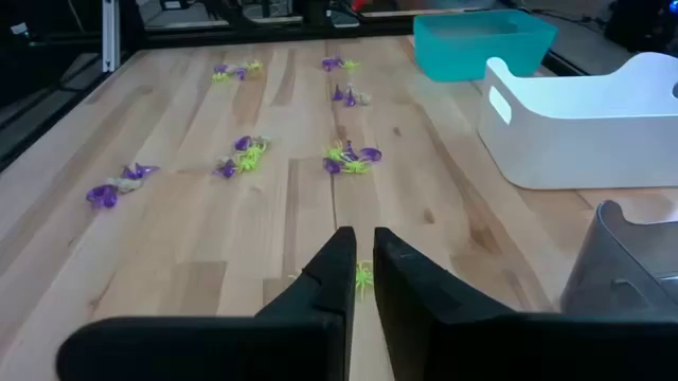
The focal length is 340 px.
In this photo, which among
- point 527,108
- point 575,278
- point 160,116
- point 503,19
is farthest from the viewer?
point 503,19

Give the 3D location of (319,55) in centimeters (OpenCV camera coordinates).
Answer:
(-3.3, -24.2, 61.9)

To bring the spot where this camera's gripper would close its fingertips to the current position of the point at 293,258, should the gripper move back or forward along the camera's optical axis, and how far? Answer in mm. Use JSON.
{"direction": "forward", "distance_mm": 163}

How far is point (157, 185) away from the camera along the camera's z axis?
1.143 feet

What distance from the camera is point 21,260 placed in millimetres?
278

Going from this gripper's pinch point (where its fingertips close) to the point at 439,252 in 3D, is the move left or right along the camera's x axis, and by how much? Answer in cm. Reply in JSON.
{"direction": "right", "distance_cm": 7.0}

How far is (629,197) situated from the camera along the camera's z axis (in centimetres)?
31.2

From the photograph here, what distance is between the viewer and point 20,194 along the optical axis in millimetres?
345

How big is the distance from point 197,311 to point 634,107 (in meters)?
0.494

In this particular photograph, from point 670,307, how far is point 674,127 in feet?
0.662

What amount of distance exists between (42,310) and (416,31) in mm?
574

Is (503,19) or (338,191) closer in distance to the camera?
(338,191)

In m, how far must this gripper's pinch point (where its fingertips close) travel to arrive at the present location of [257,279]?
0.172

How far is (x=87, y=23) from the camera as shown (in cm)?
70.1

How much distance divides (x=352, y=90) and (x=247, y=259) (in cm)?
32.0

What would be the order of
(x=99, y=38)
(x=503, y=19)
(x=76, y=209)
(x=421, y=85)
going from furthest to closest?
(x=99, y=38) > (x=503, y=19) > (x=421, y=85) > (x=76, y=209)

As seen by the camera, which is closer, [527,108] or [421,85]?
[527,108]

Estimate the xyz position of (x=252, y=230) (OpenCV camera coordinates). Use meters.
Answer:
(-0.073, 0.035, 0.297)

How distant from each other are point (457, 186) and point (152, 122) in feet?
1.276

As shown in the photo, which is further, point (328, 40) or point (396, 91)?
point (328, 40)

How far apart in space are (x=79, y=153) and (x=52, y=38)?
0.473 meters

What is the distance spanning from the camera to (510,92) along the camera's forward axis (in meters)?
0.308

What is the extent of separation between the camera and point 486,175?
34.3 cm

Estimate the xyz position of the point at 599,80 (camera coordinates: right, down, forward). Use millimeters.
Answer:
(292, -121, 380)

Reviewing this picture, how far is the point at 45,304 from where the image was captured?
0.247 metres

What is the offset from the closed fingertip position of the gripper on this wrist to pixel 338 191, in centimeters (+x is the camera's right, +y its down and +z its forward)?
(-1.0, -1.7, 22.3)

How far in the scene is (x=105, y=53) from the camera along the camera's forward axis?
0.604m
